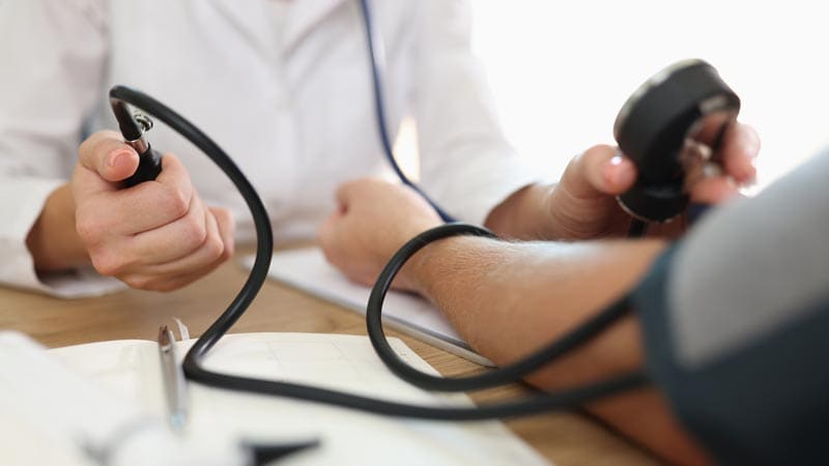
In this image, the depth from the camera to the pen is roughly 71.0 centimeters.
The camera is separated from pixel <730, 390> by 55.0 centimeters.
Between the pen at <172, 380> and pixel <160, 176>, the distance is 25.0 centimeters.
